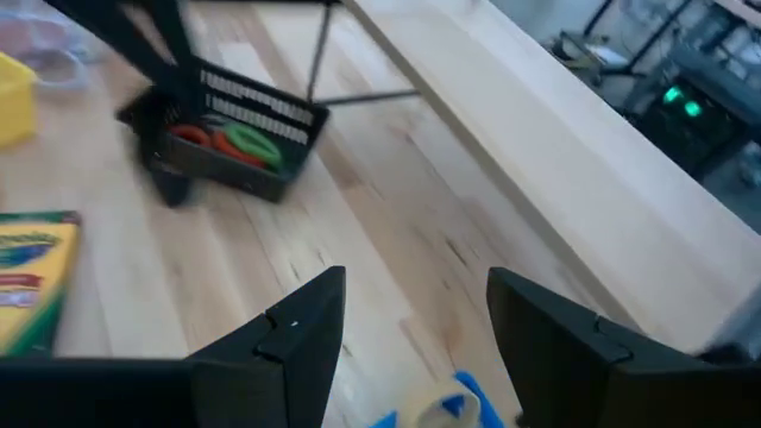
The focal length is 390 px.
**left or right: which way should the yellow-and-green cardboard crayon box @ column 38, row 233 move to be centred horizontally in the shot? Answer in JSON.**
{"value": "right"}

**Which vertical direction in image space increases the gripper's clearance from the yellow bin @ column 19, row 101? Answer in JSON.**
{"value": "down"}

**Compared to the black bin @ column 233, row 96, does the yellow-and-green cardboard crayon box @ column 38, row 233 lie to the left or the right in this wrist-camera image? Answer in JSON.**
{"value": "left"}

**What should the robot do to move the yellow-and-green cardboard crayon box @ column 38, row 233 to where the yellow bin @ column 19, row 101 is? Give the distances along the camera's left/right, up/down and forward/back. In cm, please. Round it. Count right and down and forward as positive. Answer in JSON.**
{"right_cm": -4, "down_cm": -10, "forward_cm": 3}

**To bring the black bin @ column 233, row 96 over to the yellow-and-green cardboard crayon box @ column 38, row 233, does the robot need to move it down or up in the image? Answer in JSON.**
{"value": "down"}

